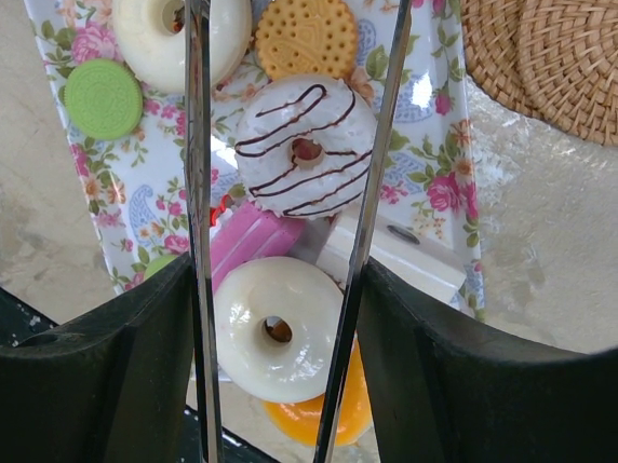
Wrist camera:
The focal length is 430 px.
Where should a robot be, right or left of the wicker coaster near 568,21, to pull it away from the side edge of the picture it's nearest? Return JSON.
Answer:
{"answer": "left"}
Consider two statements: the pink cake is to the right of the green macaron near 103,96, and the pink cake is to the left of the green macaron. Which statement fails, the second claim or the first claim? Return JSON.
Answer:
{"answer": "the second claim"}
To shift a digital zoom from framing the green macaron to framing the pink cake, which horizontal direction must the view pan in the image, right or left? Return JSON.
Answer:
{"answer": "right"}
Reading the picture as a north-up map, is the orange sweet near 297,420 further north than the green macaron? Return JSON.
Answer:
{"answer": "no"}
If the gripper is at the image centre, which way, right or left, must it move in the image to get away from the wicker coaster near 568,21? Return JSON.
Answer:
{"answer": "left"}
